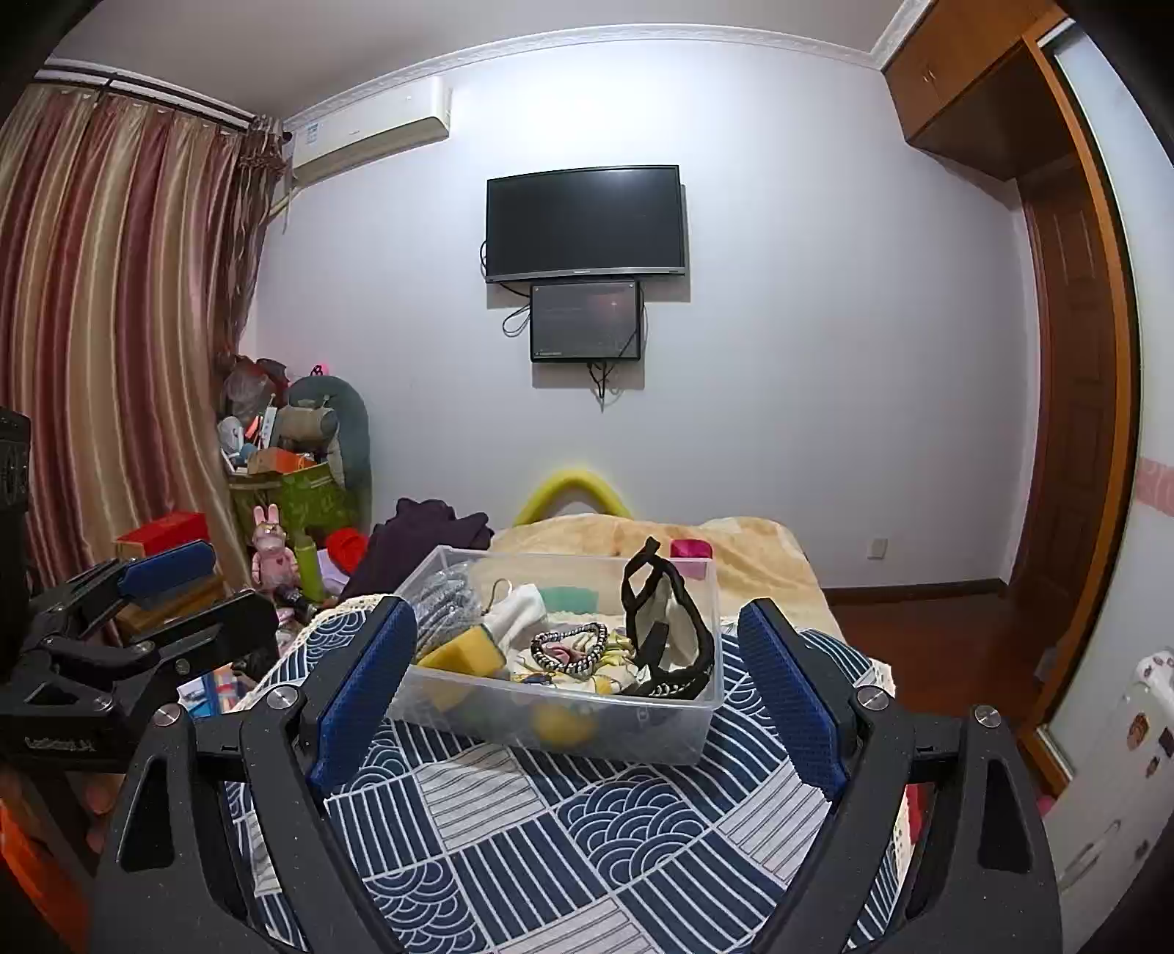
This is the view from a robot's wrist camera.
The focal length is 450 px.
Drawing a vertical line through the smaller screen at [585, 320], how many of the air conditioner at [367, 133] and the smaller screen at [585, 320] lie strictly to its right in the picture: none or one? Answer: none
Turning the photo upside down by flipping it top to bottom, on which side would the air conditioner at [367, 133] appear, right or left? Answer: left
